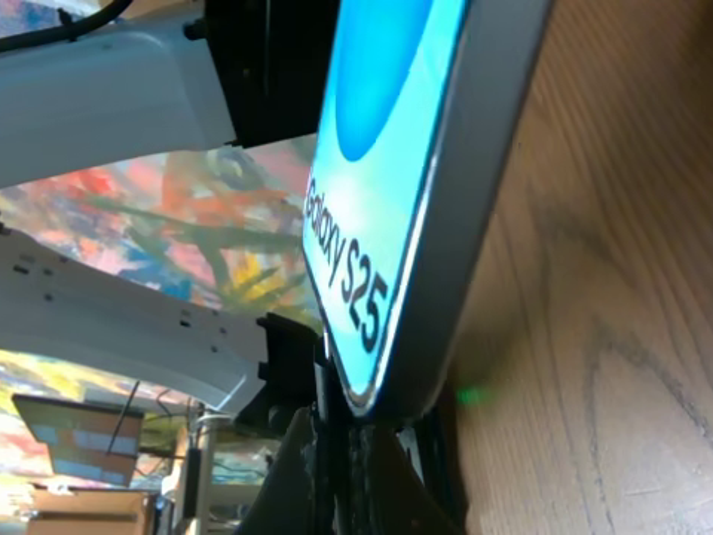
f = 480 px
estimated depth of the spot at [615, 266]: 29 centimetres
closer to viewer the spot at [80, 498] vs the spot at [152, 280]: the spot at [152, 280]
lens-to-spot at [190, 449] distance: 141 centimetres
depth to the spot at [6, 434]: 213 centimetres
farther target (the spot at [141, 473], the spot at [560, 474]): the spot at [141, 473]
